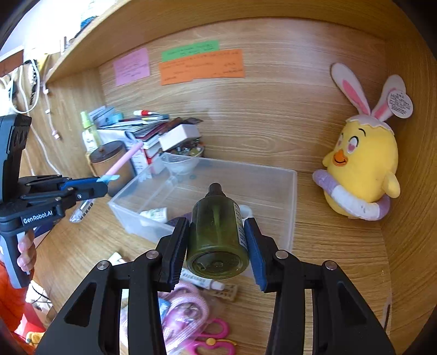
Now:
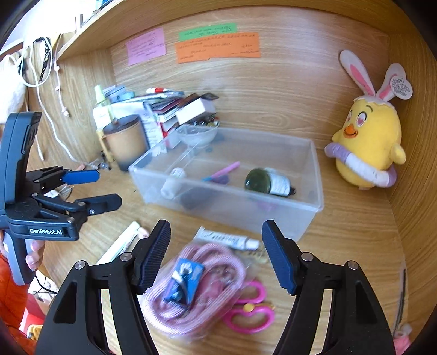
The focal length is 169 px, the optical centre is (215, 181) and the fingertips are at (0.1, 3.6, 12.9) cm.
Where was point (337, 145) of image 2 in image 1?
[324, 174]
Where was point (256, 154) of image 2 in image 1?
[237, 184]
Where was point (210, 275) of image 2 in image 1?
[176, 312]
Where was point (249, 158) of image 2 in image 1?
[230, 187]
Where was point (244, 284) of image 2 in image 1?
[208, 321]
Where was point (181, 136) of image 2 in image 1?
[164, 163]
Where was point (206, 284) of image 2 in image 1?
[171, 319]
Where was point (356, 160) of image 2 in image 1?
[344, 193]
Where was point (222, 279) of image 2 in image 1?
[186, 316]
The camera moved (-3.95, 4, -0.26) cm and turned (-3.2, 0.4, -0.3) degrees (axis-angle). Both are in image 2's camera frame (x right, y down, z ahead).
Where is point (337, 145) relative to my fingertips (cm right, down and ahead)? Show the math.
Same point in image 1: (324, 174)
Lens distortion: too large to triangulate
Estimated depth ≈ 23.3 cm
Right of the camera ≈ 21.2 cm
Down from the camera ≈ -6.3 cm
Offset = (right, down, depth) - fingertips = (21.2, -6.3, 23.3) - (0.1, 3.6, 12.9) = (21.1, -9.9, 10.4) cm
Would the fingertips close on that exact spot? no
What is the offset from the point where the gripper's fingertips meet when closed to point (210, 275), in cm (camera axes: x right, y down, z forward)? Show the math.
Same point in image 1: (176, 312)
Lens distortion: too large to triangulate
Estimated depth ≈ 15.1 cm
Right of the camera ≈ -0.5 cm
Down from the camera ≈ 9.6 cm
Offset = (right, down, depth) - fingertips = (-0.5, 9.6, 15.1) - (0.1, 3.6, 12.9) = (-0.6, 6.0, 2.2) cm
Would the fingertips close on that exact spot? no
